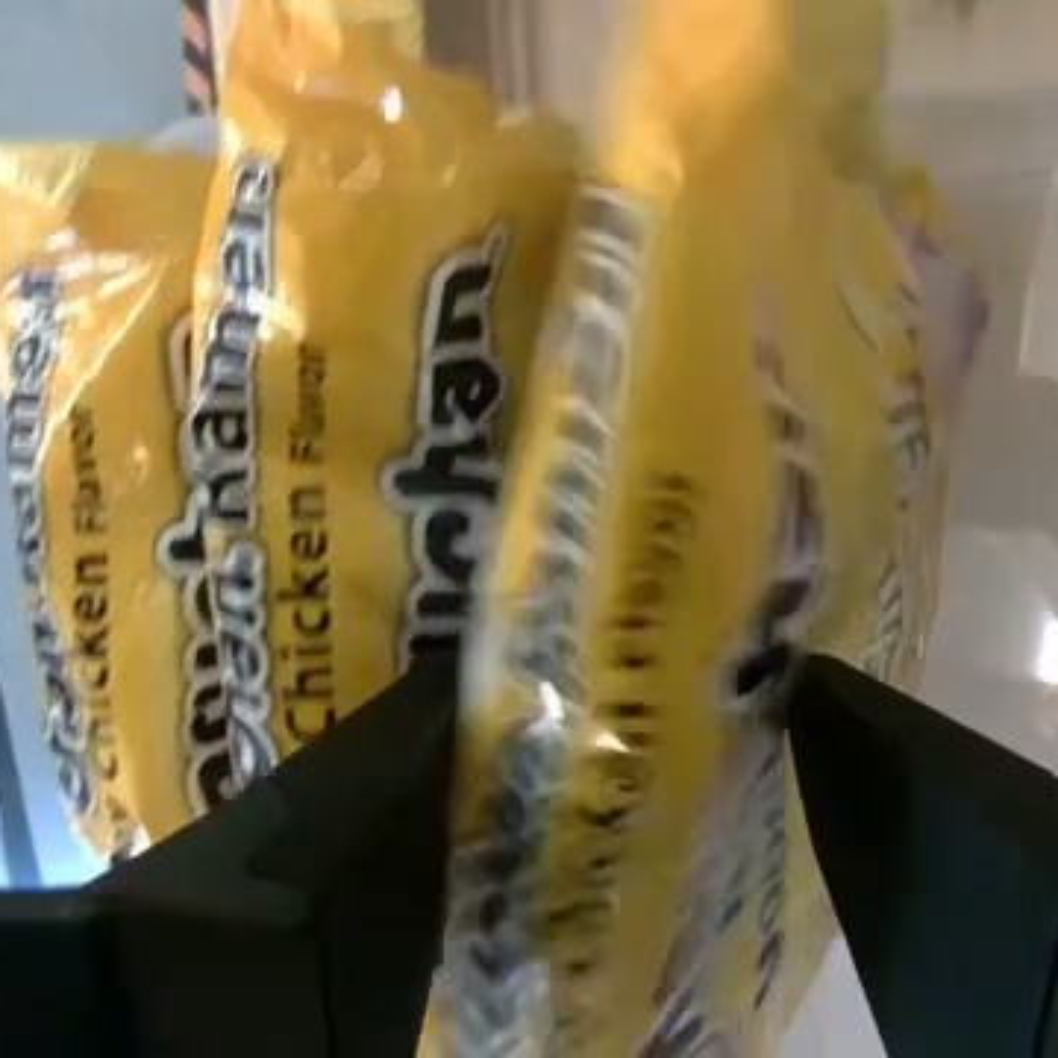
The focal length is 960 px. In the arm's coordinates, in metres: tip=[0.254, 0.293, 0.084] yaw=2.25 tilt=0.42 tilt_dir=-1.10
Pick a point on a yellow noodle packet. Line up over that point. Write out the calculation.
Yellow noodle packet: pixel (697, 530)
Spot straight below the gripper: (643, 703)
Offset right in the image ≈ 0.010 m
Offset up in the image ≈ 0.025 m
Image right, in the arm's axes = (cos(yaw), sin(yaw)) = (cos(2.25), sin(2.25)) = (-0.628, 0.778)
Image up, in the arm's axes = (-sin(yaw), cos(yaw)) = (-0.778, -0.628)
Move = offset right × image right + offset up × image up = 0.010 × (-0.628, 0.778) + 0.025 × (-0.778, -0.628) = (-0.026, -0.008) m
Target = tip + move = (0.254, 0.293) + (-0.026, -0.008) = (0.228, 0.285) m
Length of the move = √((-0.026)² + (-0.008)²) = 0.027 m
Lined up to begin with (within 0.02 m)? 0.027 ≥ 0.02, so no
